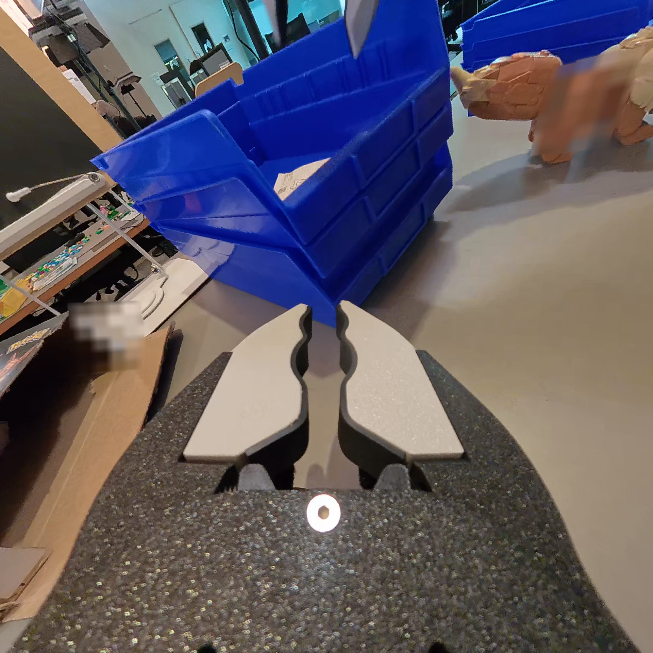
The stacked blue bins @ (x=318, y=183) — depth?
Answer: Estimated at 16.1 centimeters.
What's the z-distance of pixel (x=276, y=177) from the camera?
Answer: It's roughly 37.1 centimeters from the lens.
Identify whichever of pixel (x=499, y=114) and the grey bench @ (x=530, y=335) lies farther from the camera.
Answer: The more distant is pixel (x=499, y=114).
